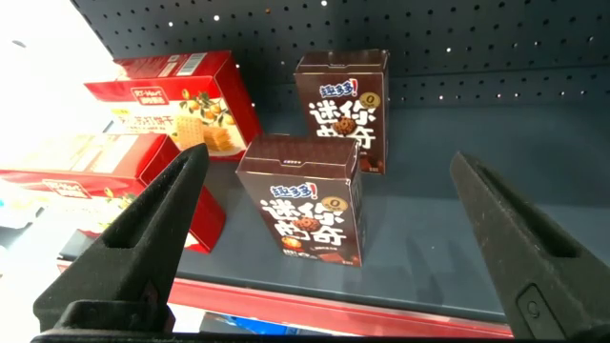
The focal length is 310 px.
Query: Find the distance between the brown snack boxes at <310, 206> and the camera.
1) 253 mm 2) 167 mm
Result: 1
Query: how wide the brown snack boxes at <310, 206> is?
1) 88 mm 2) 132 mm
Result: 1
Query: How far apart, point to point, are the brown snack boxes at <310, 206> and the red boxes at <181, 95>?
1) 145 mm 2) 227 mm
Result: 2
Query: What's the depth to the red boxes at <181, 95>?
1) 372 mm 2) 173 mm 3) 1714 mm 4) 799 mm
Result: 1
